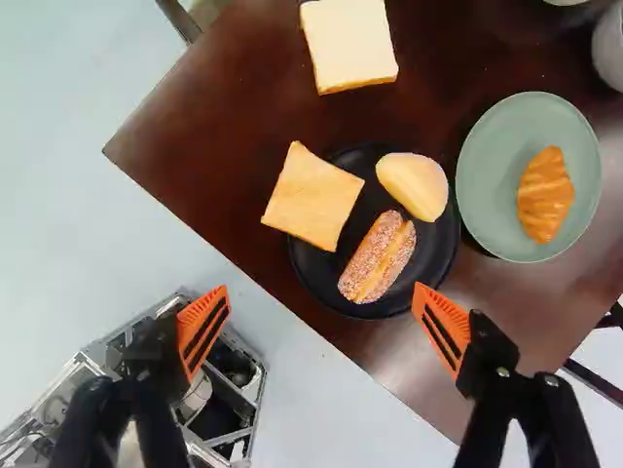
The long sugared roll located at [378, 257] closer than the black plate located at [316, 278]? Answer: yep
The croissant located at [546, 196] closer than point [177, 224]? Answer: yep
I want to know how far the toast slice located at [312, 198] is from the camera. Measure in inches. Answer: 12.0 in
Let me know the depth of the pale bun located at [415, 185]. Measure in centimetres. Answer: 29.3 cm
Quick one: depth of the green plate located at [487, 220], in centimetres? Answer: 34.8 cm
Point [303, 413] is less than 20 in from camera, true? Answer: nope
